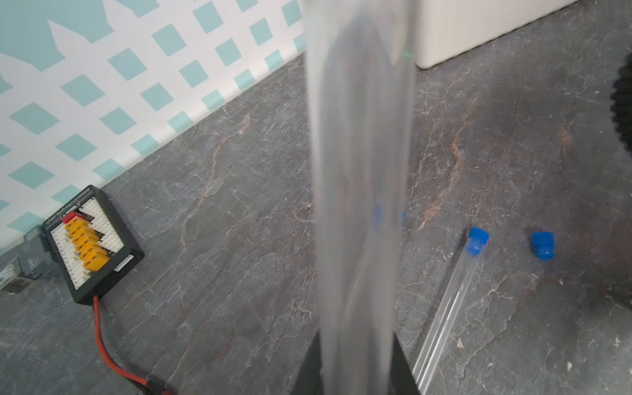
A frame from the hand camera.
**Question:** The point at x=276, y=344 — depth? [m]
**Answer:** It's roughly 0.26 metres from the lens.

**Question:** Can you tell how much farther the camera is from the point at x=488, y=4 than from the point at x=497, y=302? [m]
**Answer:** I'd say 0.09 metres.

**Question:** How far off is the blue stopper at x=478, y=241 from whoever took this picture? [m]
**Answer:** It's 0.23 metres away.

